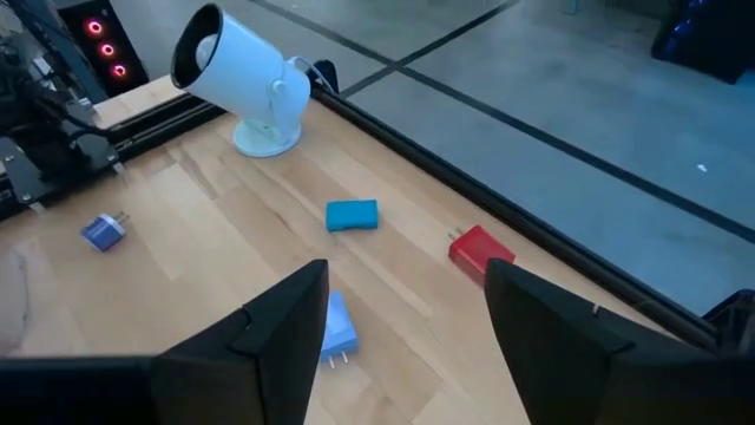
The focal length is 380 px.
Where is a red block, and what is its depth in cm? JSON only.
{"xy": [476, 247], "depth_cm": 41.8}
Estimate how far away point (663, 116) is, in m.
1.941
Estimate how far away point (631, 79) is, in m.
2.165
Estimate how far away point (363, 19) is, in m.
2.826
